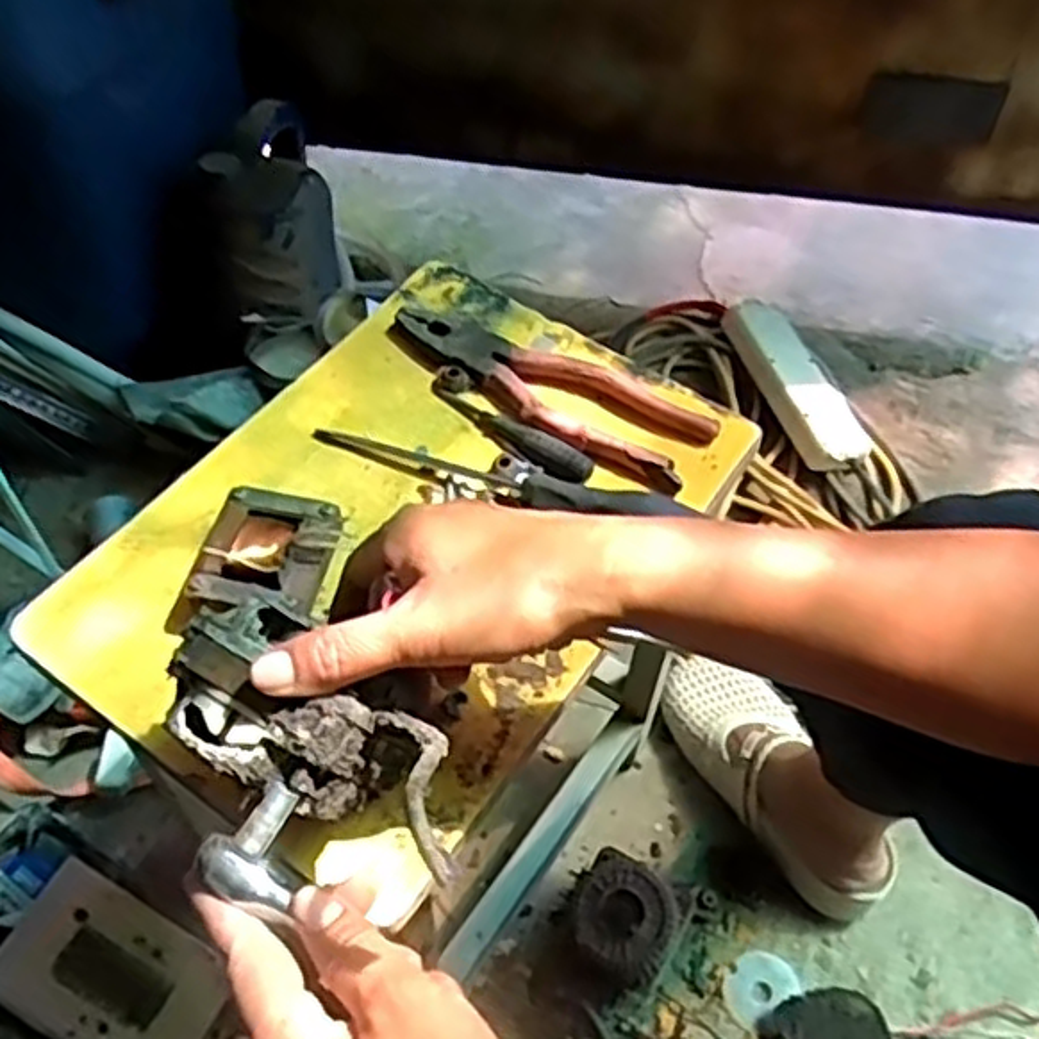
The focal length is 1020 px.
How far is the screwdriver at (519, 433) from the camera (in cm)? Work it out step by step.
Edges: (435, 373), (588, 480)
Actual span across the view ≈ 10.2 cm
Span in the image = √((588 − 435)² + (480 − 373)²) = 187 px
Distance = focal length × actual span ÷ span in the image = 1020 × 10.2 ÷ 187 = 55.6 cm
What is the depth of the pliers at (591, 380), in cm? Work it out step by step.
Edges: (422, 307), (702, 446)
Actual span across the view ≈ 17.8 cm
Span in the image = √((702 − 422)² + (446 − 307)²) = 313 px
Distance = focal length × actual span ÷ span in the image = 1020 × 17.8 ÷ 313 = 58.0 cm
